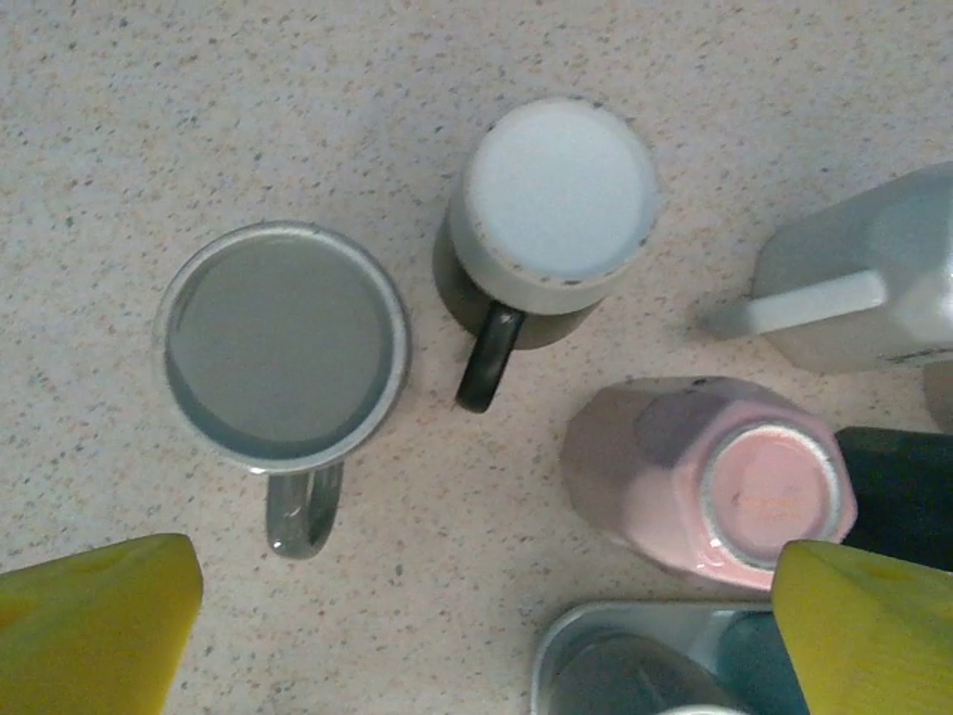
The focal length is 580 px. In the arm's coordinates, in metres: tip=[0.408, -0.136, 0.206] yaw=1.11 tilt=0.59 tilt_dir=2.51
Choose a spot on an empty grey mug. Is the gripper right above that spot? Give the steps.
Empty grey mug: at (283, 343)
Where the gripper would land: (441, 470)
Error right in the picture ≈ -0.051 m
Error up in the picture ≈ 0.047 m
Picture right, in the arm's axes = (cos(yaw), sin(yaw)) = (cos(1.11), sin(1.11)) = (0.445, 0.896)
Picture up, in the arm's axes = (-sin(yaw), cos(yaw)) = (-0.896, 0.445)
Move = error right × picture right + error up × picture up = -0.051 × (0.445, 0.896) + 0.047 × (-0.896, 0.445) = (-0.065, -0.025) m
New position = tip + move = (0.408, -0.136) + (-0.065, -0.025) = (0.343, -0.161) m
Length of the move = √((-0.065)² + (-0.025)²) = 0.070 m
Lined up (within 0.02 m)? 0.070 ≥ 0.02, so no
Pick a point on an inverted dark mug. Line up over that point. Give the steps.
Inverted dark mug: at (551, 224)
Where the gripper would land: (441, 470)
Error right in the picture ≈ 0.032 m
Error up in the picture ≈ 0.089 m
Picture right, in the arm's axes = (cos(yaw), sin(yaw)) = (cos(1.11), sin(1.11)) = (0.445, 0.896)
Picture up, in the arm's axes = (-sin(yaw), cos(yaw)) = (-0.896, 0.445)
Move = error right × picture right + error up × picture up = 0.032 × (0.445, 0.896) + 0.089 × (-0.896, 0.445) = (-0.066, 0.068) m
New position = tip + move = (0.408, -0.136) + (-0.066, 0.068) = (0.342, -0.068) m
Length of the move = √((-0.066)² + 0.068²) = 0.095 m
Lined up to begin with (within 0.02 m)? 0.095 ≥ 0.02, so no
